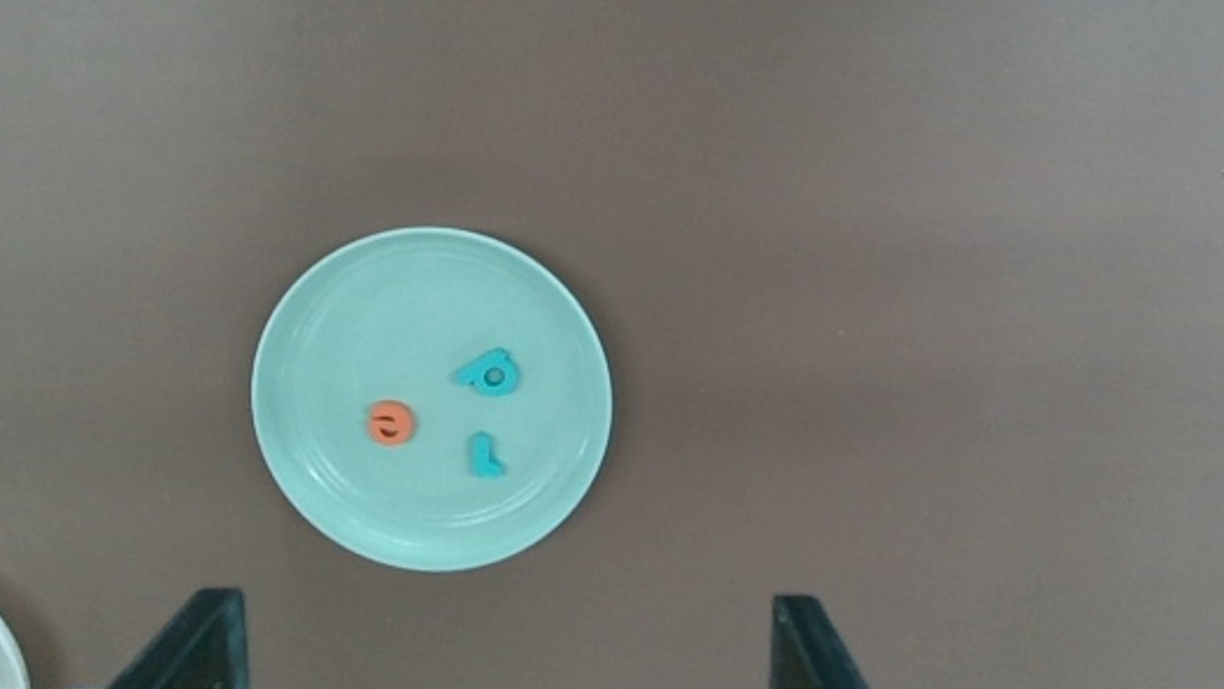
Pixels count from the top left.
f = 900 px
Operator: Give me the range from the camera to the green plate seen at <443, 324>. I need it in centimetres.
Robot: around 51.1 cm
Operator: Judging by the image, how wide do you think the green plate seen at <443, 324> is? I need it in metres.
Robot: around 0.200 m
